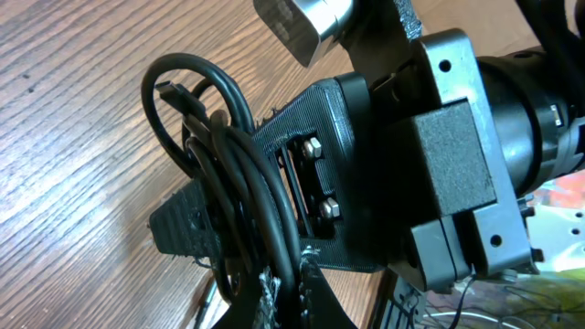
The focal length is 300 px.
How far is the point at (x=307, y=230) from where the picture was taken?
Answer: 10.3 cm
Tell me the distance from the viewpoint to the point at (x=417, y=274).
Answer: 8.2 cm
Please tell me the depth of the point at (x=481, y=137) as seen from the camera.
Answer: 7.5 cm
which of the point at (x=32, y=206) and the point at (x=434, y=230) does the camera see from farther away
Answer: the point at (x=32, y=206)
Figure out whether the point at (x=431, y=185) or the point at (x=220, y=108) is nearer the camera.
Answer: the point at (x=431, y=185)
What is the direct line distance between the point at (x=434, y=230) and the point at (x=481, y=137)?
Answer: 2.6 cm
